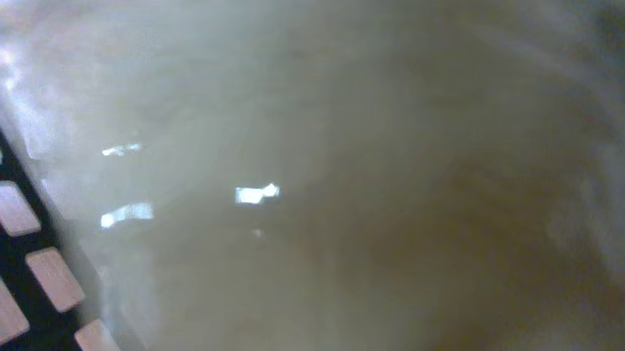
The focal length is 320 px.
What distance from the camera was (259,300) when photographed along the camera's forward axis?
18.7cm
